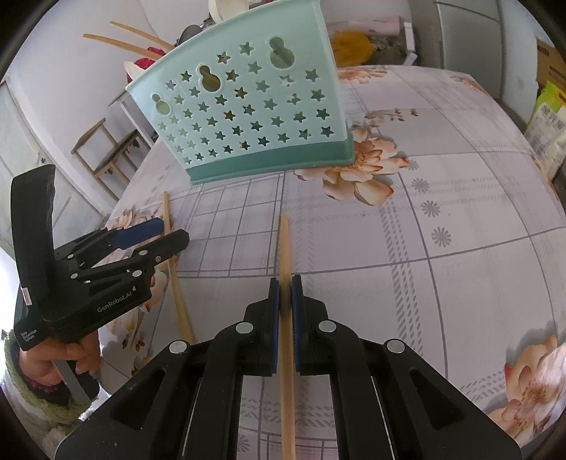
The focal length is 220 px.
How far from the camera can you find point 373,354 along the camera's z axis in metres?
0.065

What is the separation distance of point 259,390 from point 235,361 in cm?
5.8

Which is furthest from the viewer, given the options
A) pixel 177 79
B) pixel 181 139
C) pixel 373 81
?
pixel 373 81

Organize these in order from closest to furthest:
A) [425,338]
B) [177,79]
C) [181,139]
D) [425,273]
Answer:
[425,338] < [425,273] < [177,79] < [181,139]

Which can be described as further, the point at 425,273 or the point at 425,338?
the point at 425,273

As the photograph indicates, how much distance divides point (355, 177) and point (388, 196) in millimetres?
33

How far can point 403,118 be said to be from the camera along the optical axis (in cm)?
19.8

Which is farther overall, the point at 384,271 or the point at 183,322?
the point at 183,322

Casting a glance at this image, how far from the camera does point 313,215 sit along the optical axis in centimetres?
15.7

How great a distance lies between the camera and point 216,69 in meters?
0.123

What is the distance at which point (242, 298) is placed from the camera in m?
0.136

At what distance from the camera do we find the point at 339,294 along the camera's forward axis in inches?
4.65

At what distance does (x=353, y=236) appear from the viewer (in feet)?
0.449

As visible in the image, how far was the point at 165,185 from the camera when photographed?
0.271 metres

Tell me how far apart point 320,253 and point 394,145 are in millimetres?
130

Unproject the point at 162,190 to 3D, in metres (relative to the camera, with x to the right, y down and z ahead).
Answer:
(-0.166, -0.054, 0.265)

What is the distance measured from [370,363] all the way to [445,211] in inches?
4.70

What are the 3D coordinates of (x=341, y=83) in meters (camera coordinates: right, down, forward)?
(0.097, -0.248, 0.299)

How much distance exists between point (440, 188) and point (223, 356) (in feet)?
0.574

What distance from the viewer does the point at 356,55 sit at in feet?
3.525

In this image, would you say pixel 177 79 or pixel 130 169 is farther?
pixel 130 169

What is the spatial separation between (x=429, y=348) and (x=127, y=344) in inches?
8.94

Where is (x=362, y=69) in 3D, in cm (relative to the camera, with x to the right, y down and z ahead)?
(15.4, -32.1, 32.5)
